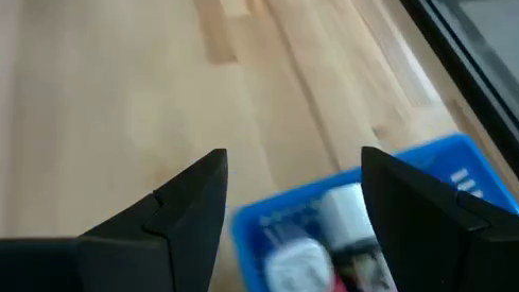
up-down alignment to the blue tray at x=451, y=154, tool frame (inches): 1.8 down
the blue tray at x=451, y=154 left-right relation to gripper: right
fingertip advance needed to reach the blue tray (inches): 3.5
